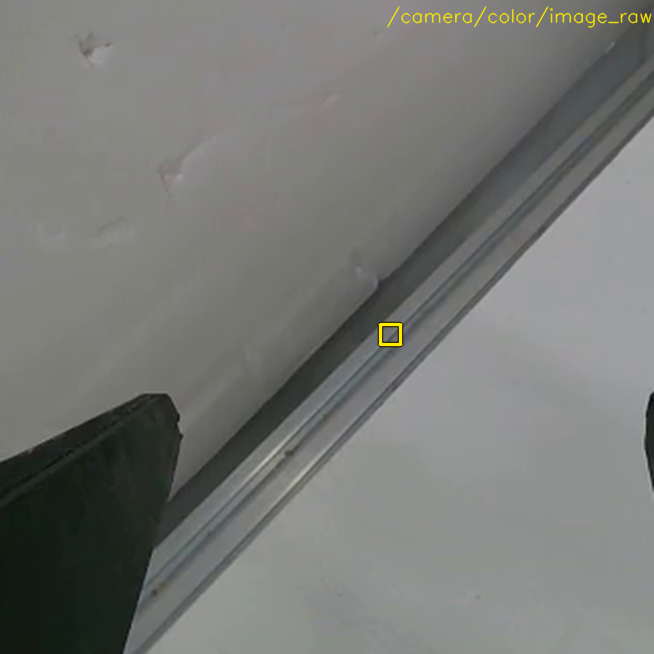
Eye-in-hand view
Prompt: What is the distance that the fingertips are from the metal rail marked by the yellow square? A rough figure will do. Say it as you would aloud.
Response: nine inches

